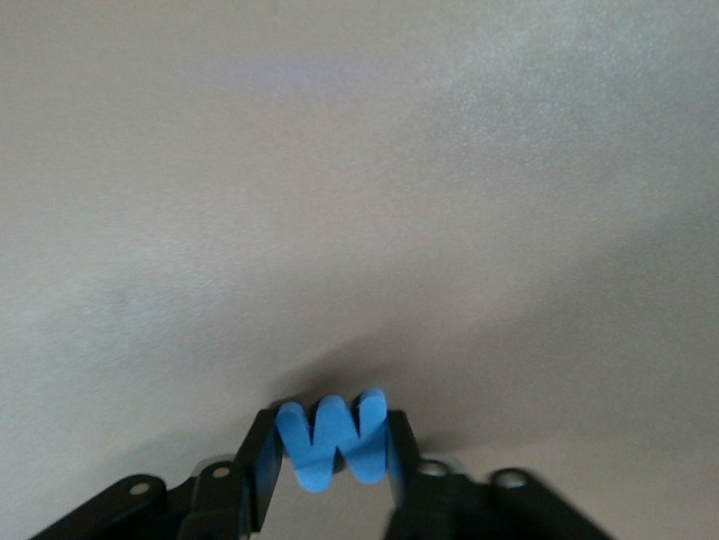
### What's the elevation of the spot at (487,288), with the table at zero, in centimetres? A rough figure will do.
0

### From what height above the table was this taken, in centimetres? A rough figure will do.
15

